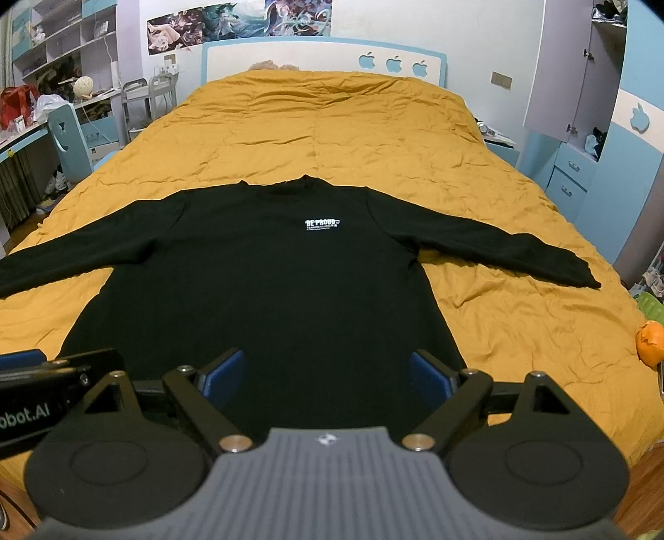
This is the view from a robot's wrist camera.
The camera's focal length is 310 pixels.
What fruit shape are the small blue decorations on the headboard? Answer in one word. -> Apple
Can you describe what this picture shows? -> A black long-sleeved top is laid out flat on a bed in a bedroom, with a dark gripper in the foreground.
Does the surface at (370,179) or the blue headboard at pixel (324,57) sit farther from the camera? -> blue headboard at pixel (324,57)
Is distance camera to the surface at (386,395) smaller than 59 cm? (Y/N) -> Y
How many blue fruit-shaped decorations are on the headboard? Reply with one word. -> Three
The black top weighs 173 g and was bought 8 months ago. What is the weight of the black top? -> The black top weighs 173 g.
